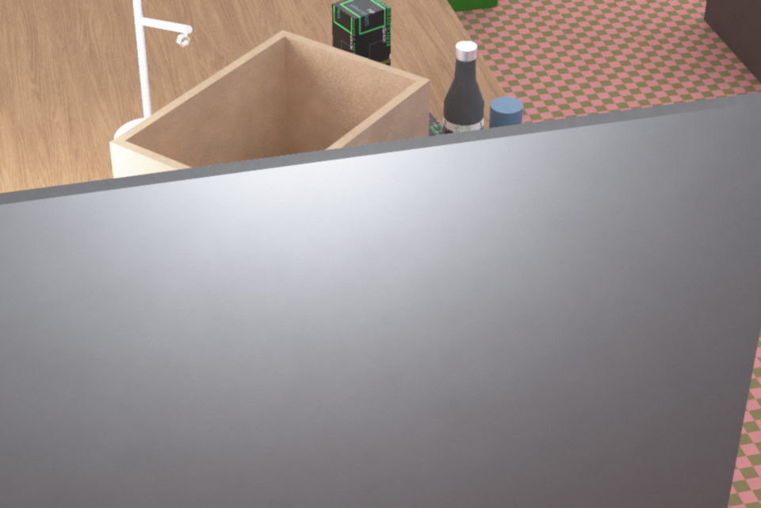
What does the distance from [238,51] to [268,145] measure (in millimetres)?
404

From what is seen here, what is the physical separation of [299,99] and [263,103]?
0.204ft

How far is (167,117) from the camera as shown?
2185 mm

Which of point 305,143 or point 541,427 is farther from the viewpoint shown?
point 305,143

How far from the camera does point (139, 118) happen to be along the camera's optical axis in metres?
2.564

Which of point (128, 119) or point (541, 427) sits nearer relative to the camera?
point (541, 427)

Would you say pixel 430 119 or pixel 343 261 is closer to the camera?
pixel 343 261

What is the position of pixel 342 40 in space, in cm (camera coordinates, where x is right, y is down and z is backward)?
(-6.0, -33.5, -250.8)

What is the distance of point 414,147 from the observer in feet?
5.225

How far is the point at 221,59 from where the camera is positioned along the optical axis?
9.028ft

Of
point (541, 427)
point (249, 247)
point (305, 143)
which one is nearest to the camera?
point (249, 247)

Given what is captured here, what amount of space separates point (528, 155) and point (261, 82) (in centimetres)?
80.4

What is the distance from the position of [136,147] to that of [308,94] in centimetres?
36.6

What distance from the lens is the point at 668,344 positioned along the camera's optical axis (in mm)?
1835

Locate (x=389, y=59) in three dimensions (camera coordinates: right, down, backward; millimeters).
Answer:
(14, -309, -2540)

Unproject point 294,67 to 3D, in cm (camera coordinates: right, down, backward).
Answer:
(-12.8, -27.7, -237.9)

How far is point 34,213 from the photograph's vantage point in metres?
1.522

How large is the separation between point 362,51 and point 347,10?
69mm

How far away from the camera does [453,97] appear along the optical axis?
7.697ft

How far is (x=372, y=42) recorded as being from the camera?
8.202ft

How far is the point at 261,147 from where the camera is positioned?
94.77 inches

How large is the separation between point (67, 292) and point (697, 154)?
667 mm

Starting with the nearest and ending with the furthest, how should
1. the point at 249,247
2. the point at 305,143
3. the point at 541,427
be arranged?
the point at 249,247
the point at 541,427
the point at 305,143
